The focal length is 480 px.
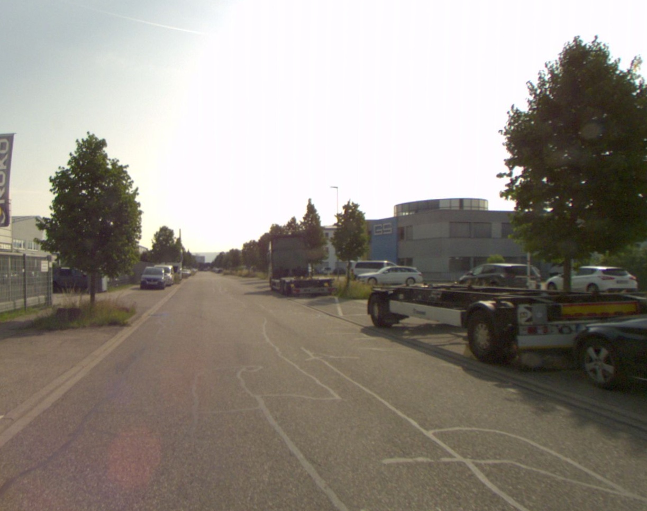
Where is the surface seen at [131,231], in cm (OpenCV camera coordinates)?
(-567, -74, 1336)

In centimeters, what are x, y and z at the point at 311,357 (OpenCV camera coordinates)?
(-32, 198, 949)

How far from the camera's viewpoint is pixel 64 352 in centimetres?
877

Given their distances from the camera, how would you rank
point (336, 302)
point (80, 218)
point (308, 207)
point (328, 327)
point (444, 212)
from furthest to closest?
1. point (444, 212)
2. point (308, 207)
3. point (336, 302)
4. point (328, 327)
5. point (80, 218)

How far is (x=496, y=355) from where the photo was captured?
8.52 meters

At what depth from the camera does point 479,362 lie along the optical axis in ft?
29.6

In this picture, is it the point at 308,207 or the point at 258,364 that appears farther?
the point at 308,207

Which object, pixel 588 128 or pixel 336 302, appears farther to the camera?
pixel 336 302

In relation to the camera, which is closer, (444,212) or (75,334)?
(75,334)

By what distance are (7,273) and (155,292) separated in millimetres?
16084

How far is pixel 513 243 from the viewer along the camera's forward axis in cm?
1238

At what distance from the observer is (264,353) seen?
969 centimetres

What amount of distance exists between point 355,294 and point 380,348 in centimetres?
1410

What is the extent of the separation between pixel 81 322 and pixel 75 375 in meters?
5.47

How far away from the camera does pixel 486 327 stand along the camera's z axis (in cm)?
874

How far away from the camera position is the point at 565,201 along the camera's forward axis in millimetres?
11127

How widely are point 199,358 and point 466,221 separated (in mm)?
46327

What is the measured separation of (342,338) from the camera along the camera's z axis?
12486mm

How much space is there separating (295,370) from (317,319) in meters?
8.99

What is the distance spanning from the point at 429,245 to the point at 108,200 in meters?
42.1

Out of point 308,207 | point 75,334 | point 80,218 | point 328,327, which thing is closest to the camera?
point 75,334

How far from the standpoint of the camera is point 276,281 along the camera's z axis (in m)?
31.4

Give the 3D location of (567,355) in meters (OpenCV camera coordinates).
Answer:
(3.34, 1.49, 8.22)
